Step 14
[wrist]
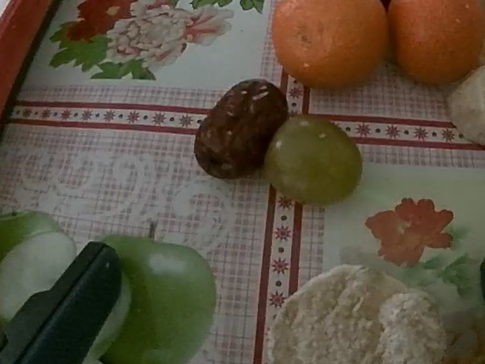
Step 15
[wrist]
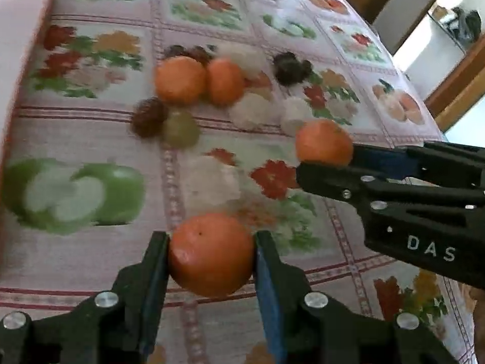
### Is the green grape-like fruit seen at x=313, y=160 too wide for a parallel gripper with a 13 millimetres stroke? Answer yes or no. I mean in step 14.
yes

